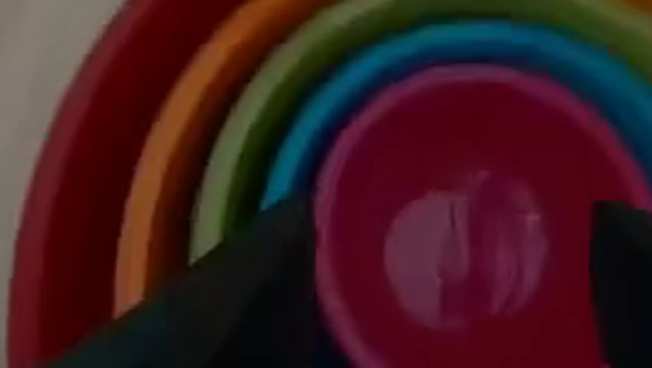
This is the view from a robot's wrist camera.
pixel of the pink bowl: (x=468, y=252)
